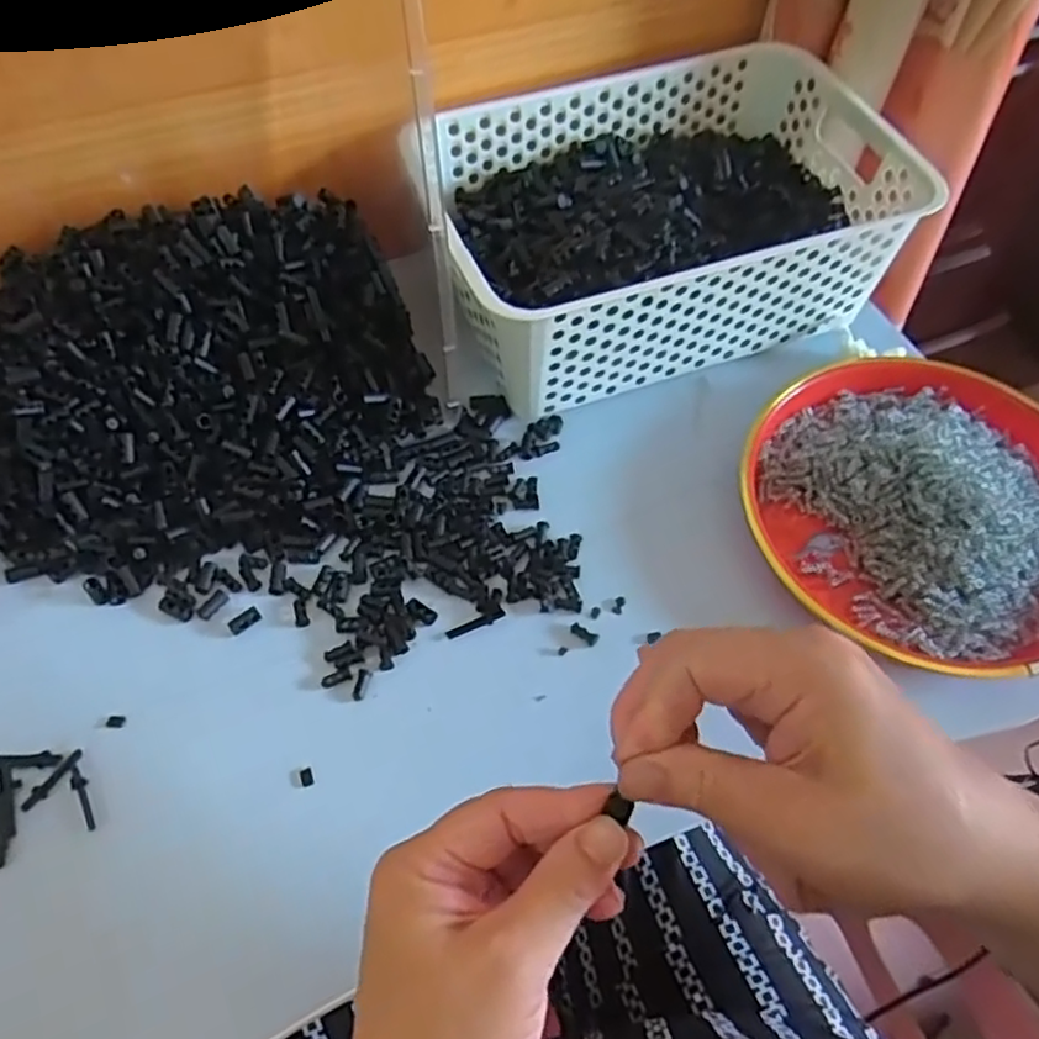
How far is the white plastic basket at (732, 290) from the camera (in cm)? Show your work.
Edge pixels: (458, 304), (930, 161)
True size ≈ 34.6 cm
Size in the image = √((930 - 458)² + (304 - 161)²) = 493 px
Focal length ≈ 790 px
Depth = focal length · true size / size in the image = 790 · 34.6 / 493 = 55.4 cm
